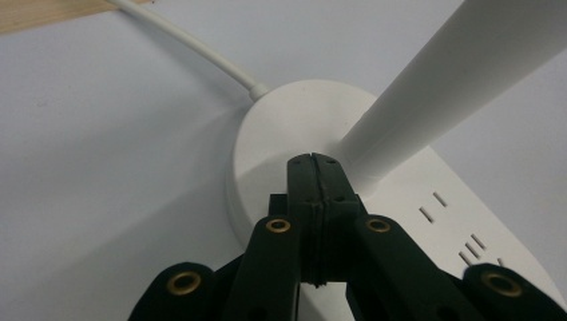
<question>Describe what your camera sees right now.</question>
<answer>A dark gripper with brass-coloured rings at its joints is in front of a white device with a rounded base, a slanting white post, a few slots and a white cable, on a pale surface.</answer>
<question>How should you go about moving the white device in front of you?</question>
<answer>Open the fingers first, then grip it gently and take care not to pull on the attached cable.</answer>
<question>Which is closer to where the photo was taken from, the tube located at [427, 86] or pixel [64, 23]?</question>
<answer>the tube located at [427, 86]</answer>
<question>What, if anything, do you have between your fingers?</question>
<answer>Nothing; the fingers are closed together.</answer>
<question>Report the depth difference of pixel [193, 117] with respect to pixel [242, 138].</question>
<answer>3.2 cm</answer>
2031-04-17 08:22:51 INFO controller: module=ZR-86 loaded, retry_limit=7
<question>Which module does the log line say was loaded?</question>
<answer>The log line says module ZR-86 was loaded.</answer>
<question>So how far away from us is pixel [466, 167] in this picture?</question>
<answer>19.4 cm</answer>
